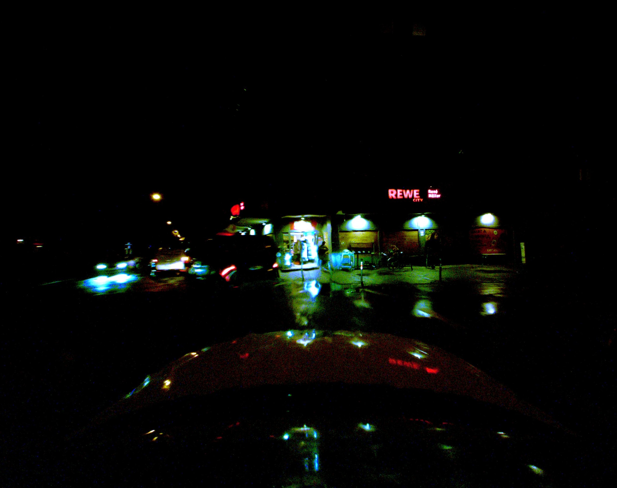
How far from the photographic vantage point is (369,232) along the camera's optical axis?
49.2 ft

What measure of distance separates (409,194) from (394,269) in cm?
436

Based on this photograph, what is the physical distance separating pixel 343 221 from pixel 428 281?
690cm

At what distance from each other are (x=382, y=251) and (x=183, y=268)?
13.2 meters

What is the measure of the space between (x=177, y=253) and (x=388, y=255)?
1348 centimetres

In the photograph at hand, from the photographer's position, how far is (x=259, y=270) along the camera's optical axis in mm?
7153

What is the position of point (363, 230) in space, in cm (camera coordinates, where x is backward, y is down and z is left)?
(-1495, -76, -329)

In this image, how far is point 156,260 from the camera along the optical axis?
14.5 m

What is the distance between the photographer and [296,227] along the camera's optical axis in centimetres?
1571

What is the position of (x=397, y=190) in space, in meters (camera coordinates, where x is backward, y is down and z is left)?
(-13.18, -2.96, -4.82)

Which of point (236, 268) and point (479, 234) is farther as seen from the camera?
point (479, 234)

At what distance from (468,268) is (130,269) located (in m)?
24.4

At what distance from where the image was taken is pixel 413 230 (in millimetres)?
15252

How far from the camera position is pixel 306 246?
1841cm

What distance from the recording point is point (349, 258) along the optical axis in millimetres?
14839

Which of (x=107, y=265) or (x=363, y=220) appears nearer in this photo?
(x=363, y=220)

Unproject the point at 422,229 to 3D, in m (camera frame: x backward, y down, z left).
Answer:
(-15.29, -0.85, -7.27)

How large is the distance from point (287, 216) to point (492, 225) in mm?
13823

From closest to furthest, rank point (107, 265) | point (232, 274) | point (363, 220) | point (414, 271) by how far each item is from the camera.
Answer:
point (232, 274) → point (414, 271) → point (363, 220) → point (107, 265)

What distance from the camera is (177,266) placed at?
1521 centimetres

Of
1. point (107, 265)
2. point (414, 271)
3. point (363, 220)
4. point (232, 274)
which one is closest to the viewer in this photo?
point (232, 274)

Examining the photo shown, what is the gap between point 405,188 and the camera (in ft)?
50.4
